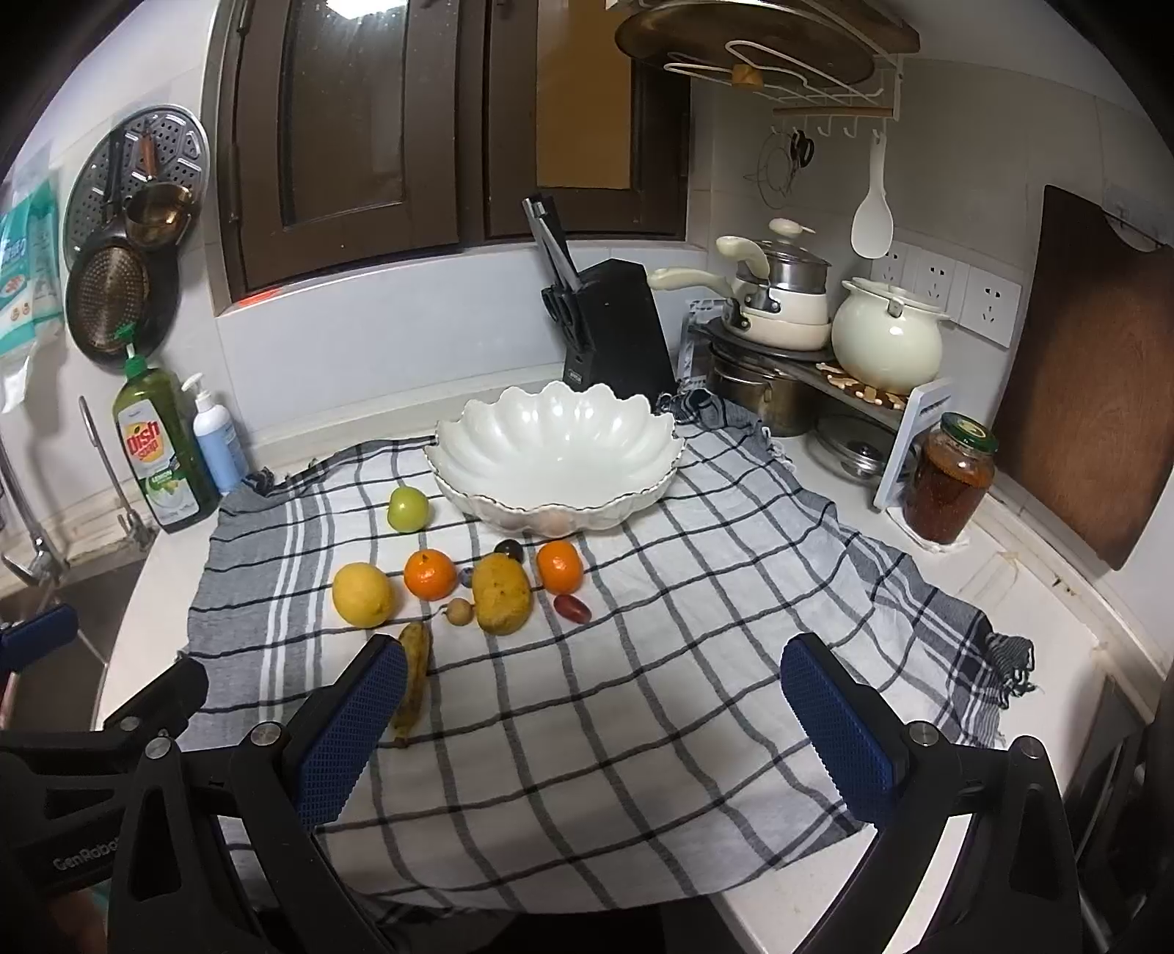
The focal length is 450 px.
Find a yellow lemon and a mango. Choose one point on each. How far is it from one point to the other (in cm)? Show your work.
Yellow lemon: pixel (362, 594), depth ≈ 33.2 cm
Mango: pixel (501, 592), depth ≈ 35.6 cm
Gap across the image ≈ 11.5 cm
Depth gap = 35.6 − 33.2 = 2.4 cm
Distance = √(gap across the image² + depth gap²) = √(11.5² + 2.4²) = 11.7 cm
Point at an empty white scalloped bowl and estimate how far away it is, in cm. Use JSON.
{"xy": [554, 454], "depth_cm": 57.6}
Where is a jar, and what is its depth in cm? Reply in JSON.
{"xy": [946, 487], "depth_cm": 40.7}
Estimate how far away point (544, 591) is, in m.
0.400
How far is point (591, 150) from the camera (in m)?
0.578
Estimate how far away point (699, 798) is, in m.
0.247
